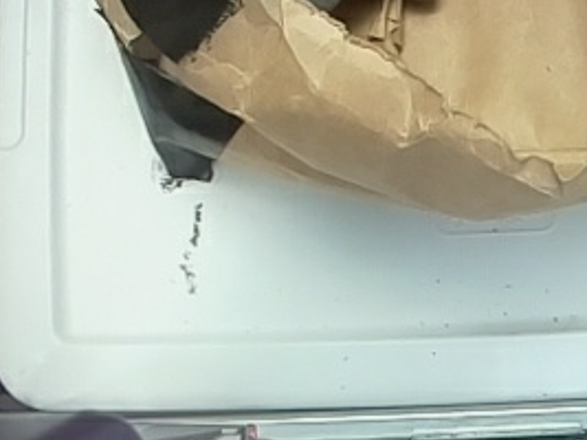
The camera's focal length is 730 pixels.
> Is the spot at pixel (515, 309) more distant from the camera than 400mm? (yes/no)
No.
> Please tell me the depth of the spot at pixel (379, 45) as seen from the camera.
284mm.
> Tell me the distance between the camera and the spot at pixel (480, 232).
278mm.
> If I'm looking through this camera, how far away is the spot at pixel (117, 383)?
306mm.
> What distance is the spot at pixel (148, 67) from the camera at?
206mm.
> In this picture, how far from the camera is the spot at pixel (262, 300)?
296mm.
